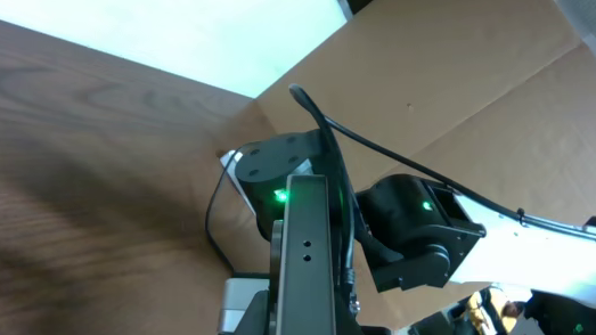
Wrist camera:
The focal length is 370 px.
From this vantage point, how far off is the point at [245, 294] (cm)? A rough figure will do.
Depth: 16 centimetres.

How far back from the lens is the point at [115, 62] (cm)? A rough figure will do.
It's roughly 63 centimetres from the lens.

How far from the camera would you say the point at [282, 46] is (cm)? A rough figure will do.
It's roughly 99 centimetres from the lens.

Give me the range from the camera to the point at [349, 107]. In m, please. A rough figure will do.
I'd say 1.08 metres.

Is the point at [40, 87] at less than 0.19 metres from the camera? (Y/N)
N

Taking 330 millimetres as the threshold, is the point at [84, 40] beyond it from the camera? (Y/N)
Y

